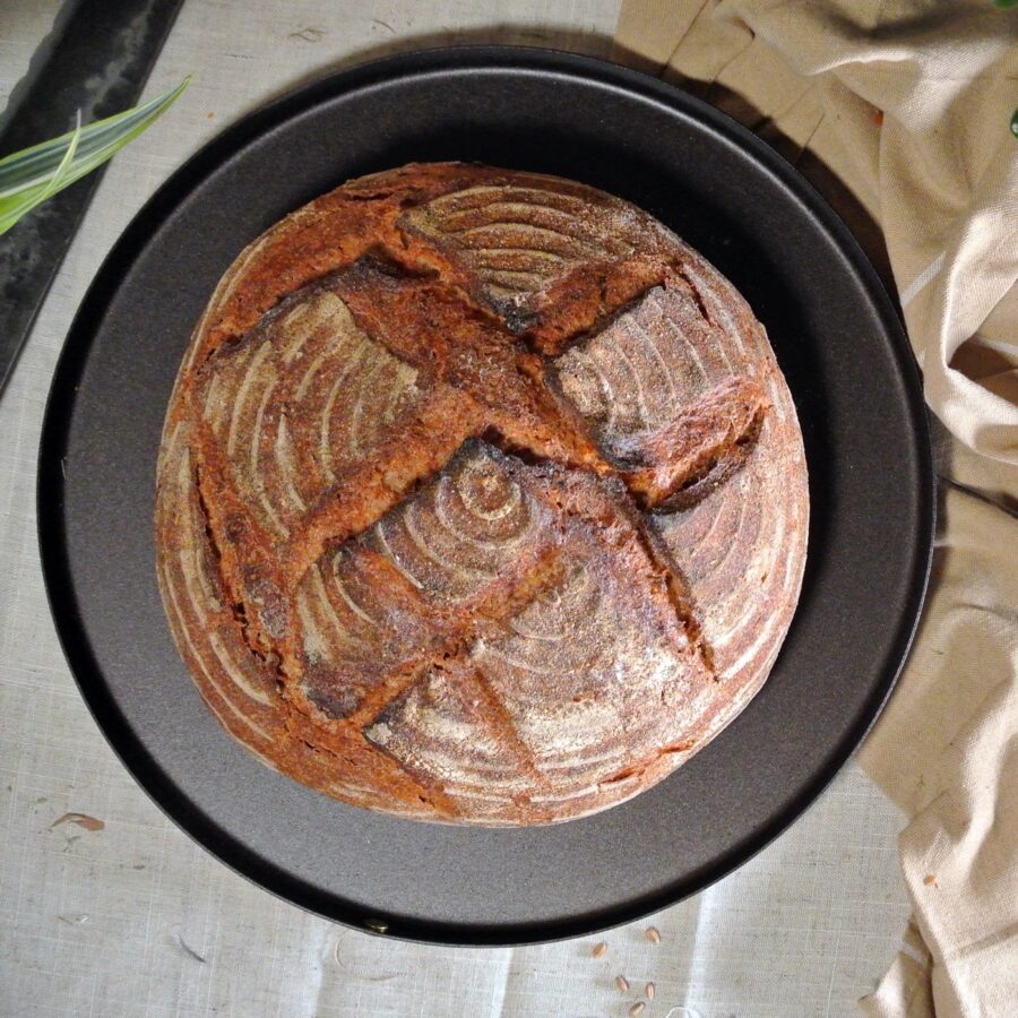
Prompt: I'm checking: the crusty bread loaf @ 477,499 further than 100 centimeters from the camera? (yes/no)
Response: no

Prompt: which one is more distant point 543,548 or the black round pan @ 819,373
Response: the black round pan @ 819,373

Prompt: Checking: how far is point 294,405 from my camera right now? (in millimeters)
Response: 500 millimeters

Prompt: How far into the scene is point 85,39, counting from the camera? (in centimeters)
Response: 57.9 centimeters

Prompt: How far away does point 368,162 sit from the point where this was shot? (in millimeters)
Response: 571 millimeters

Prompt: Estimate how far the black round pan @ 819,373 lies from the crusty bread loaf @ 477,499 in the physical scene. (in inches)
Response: 6.3 inches

